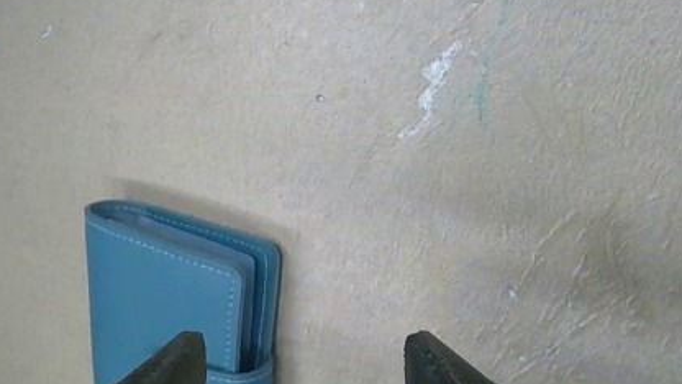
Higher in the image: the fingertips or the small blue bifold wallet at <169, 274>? The small blue bifold wallet at <169, 274>.
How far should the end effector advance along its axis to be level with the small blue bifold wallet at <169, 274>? Approximately 56 millimetres.
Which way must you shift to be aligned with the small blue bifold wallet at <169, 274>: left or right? Left.
